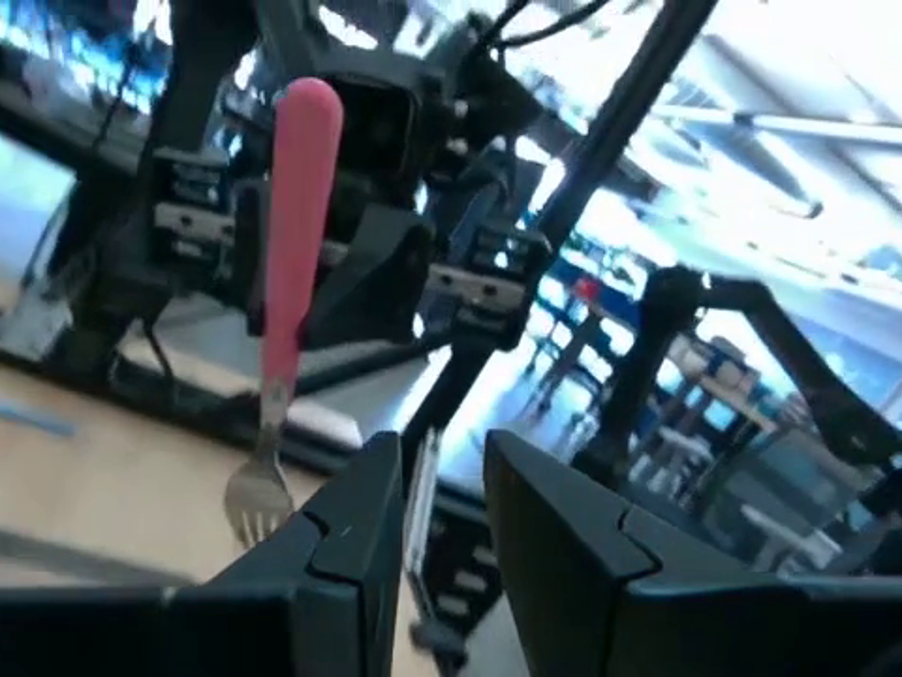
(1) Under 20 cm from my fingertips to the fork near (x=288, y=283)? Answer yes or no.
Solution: yes
